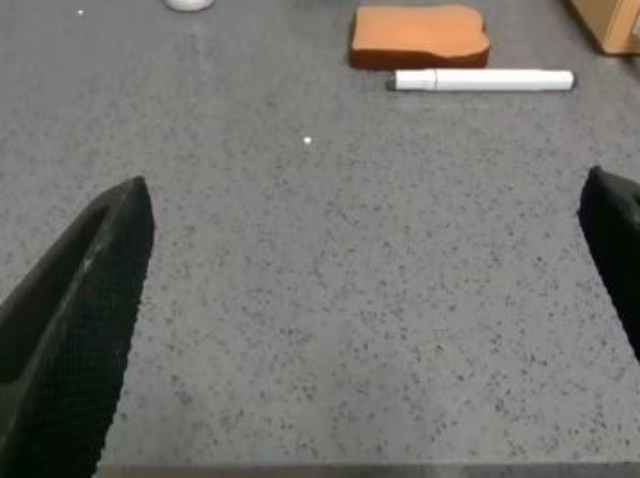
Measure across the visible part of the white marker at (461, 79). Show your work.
Physical span: about 14.6 cm
Endpoints: (391, 79), (574, 79)
Span in the image = 574 - 391 = 183 px
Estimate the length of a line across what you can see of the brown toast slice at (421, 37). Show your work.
Physical span: about 11.4 cm
Endpoints: (352, 37), (486, 37)
Span in the image = 486 - 352 = 134 px
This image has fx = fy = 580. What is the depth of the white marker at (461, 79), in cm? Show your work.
Distance = focal length * physical span / span in the image = 580 * 14.6 / 183 = 46.3 cm
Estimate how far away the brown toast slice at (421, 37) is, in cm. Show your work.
Distance = focal length * physical span / span in the image = 580 * 11.4 / 134 = 49.3 cm
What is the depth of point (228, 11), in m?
0.575
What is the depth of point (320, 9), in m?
0.577
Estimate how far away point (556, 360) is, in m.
0.294
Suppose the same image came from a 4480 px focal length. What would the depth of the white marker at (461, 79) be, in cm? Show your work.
Distance = focal length * physical span / span in the image = 4480 * 14.6 / 183 = 357.4 cm
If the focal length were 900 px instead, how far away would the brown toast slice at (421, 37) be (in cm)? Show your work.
Distance = focal length * physical span / span in the image = 900 * 11.4 / 134 = 76.6 cm
